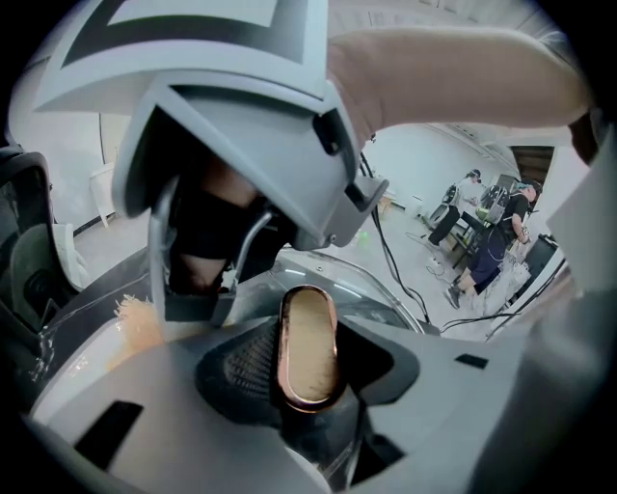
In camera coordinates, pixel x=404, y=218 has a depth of 314 cm.
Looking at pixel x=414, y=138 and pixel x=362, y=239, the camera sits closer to pixel x=362, y=239.
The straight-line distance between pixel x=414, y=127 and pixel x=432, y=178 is 143 cm.
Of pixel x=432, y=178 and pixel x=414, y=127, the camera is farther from pixel x=432, y=178.
